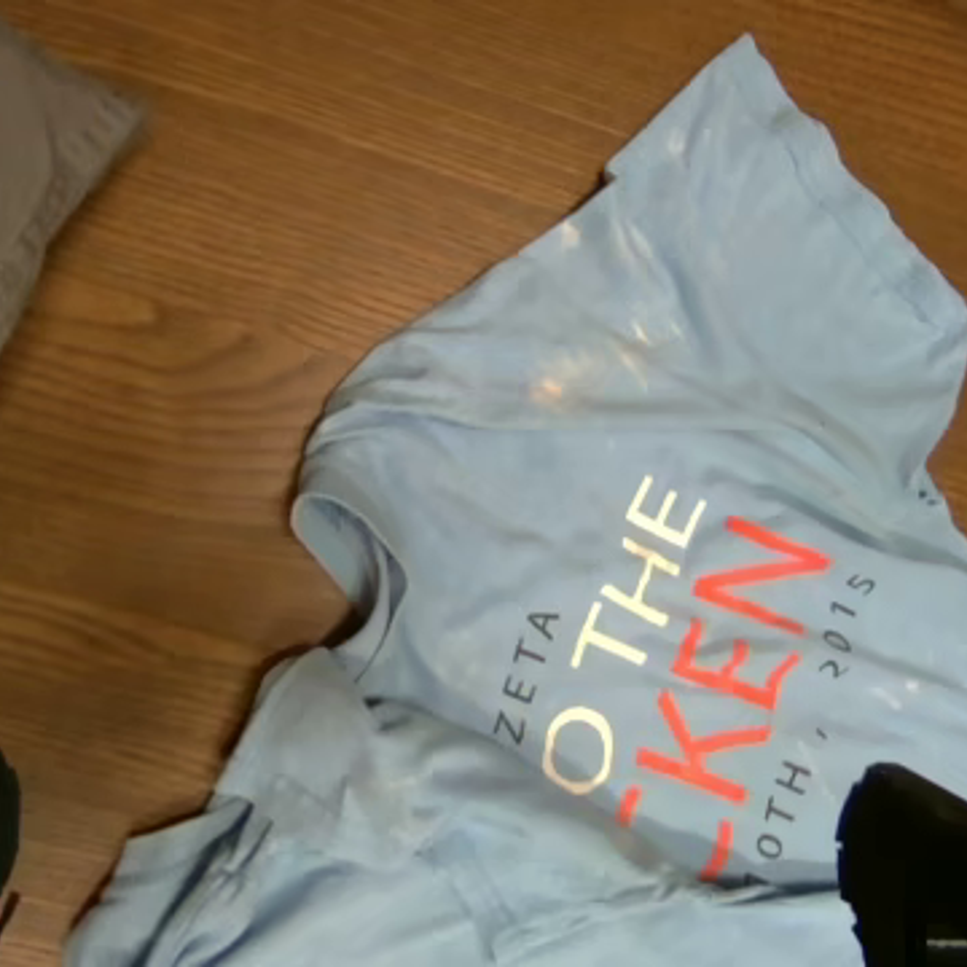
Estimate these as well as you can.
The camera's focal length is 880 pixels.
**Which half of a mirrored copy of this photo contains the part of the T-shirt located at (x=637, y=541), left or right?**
Left.

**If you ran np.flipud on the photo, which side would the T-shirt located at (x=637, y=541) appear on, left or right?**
Right.

